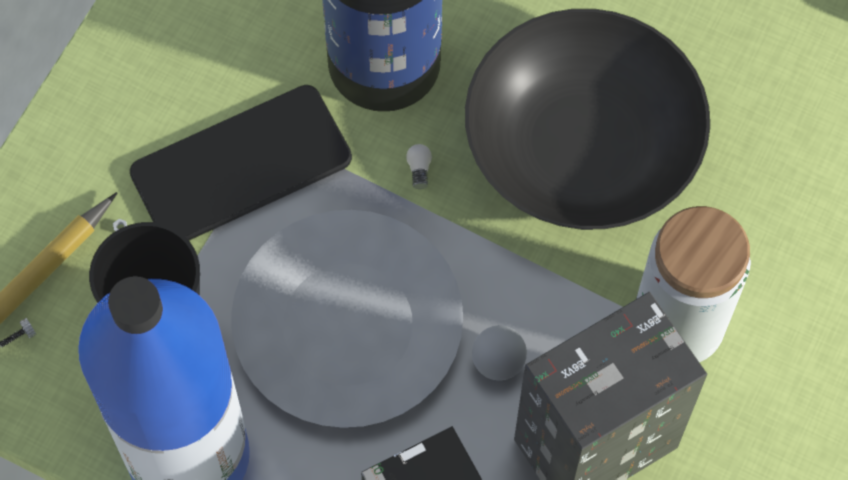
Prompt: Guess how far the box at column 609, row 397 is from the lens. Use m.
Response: 1.33m

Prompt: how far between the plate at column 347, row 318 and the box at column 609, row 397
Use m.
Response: 0.27m

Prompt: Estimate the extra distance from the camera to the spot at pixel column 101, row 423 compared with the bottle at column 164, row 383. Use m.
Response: 0.25m

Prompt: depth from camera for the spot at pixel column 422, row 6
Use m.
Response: 1.46m

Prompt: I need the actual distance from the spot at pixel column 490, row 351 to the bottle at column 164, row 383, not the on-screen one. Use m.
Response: 0.31m

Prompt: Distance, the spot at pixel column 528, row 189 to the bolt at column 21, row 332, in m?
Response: 0.39m

